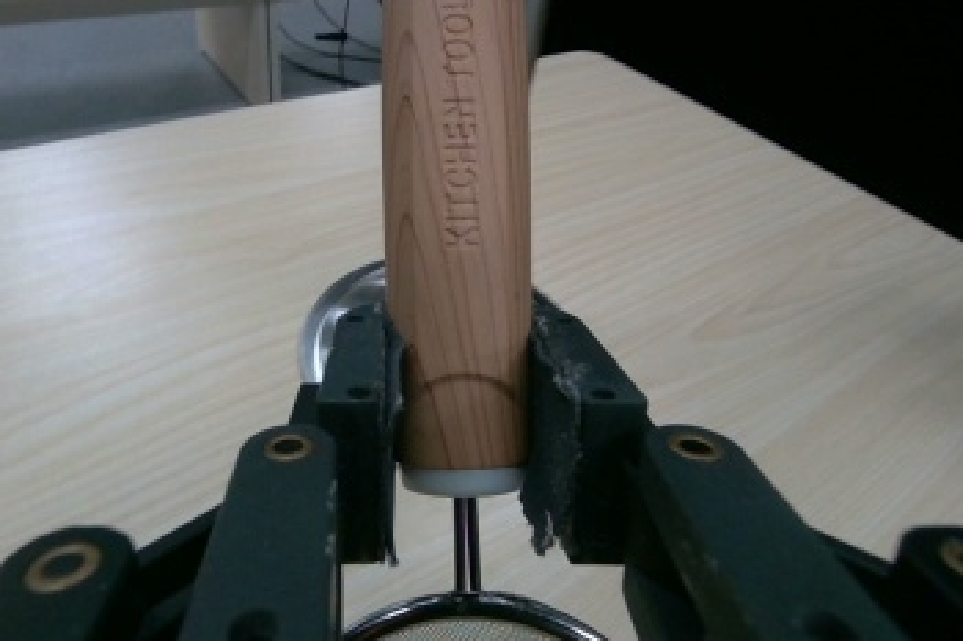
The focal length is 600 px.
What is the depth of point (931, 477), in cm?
28.7
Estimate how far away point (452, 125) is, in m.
0.092
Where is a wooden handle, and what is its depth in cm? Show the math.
Location: (452, 20)
Edge pixels: (386, 225), (529, 225)
Size in pixels = 529 - 386 = 143 px
Real size ~ 2.3 cm
Depth = focal length * real size / size in pixels = 600 * 2.3 / 143 = 9.7 cm
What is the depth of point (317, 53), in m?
1.881
